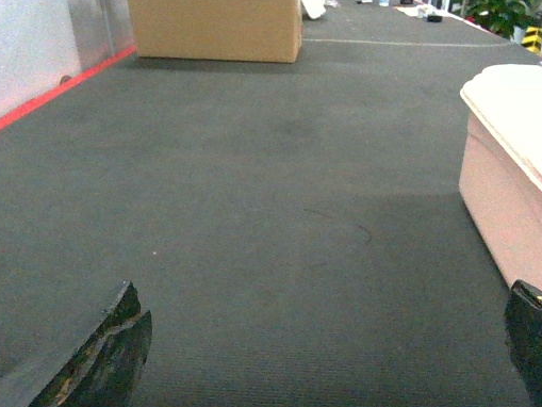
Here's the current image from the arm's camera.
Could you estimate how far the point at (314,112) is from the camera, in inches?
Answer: Roughly 33.9 inches from the viewpoint.
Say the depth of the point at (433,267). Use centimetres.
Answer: Looks like 43.7 centimetres.
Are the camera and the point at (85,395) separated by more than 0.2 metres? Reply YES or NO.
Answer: NO.
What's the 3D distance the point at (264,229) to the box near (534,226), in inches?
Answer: Just about 10.8 inches.
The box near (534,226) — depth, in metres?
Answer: About 0.341 metres from the camera.
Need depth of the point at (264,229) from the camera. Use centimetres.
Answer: That's 50.1 centimetres.
